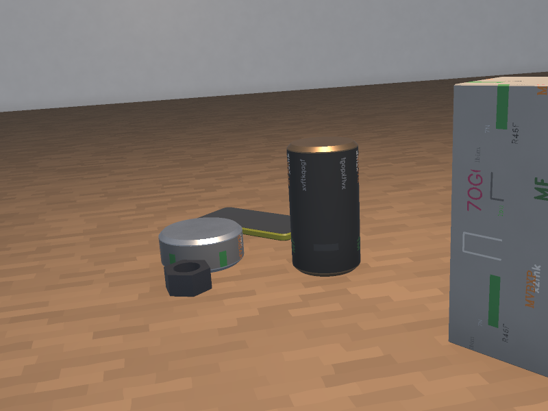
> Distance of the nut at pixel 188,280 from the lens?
52.2 cm
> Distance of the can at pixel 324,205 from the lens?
53.2 cm
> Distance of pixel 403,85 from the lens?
272.7 cm
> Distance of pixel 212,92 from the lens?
276.4 cm
